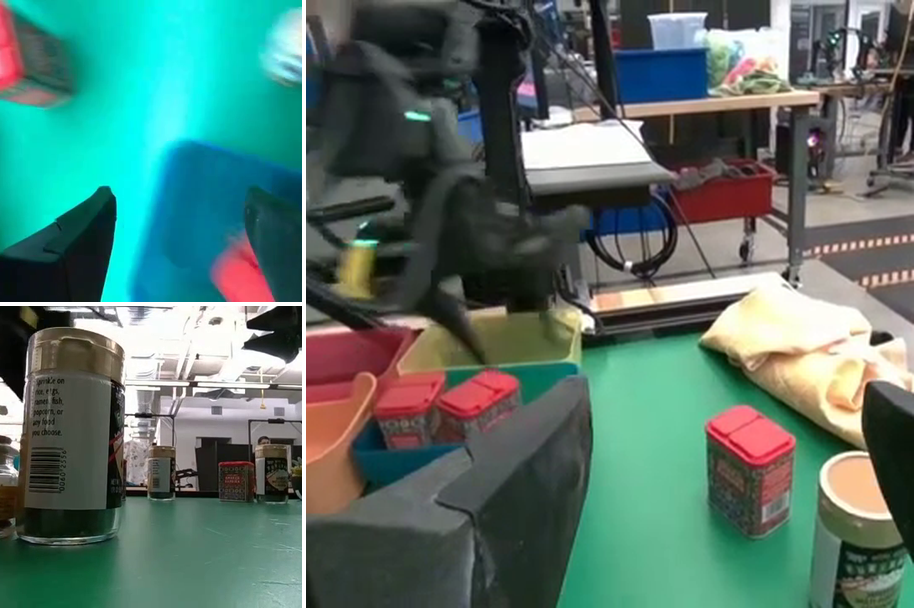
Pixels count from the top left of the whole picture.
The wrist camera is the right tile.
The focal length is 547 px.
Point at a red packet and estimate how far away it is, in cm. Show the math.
Location: (745, 470)
Endpoints: (750, 406), (750, 538)
Apparent span = 538 - 406 = 132 px
Actual span ≈ 10.4 cm
Distance from the camera = focal length · actual span / apparent span = 547 · 10.4 / 132 = 43.1 cm
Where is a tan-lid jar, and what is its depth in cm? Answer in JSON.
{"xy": [863, 524], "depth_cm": 31.1}
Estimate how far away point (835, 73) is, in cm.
426.1
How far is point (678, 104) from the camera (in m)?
2.26
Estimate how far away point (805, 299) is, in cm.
68.6
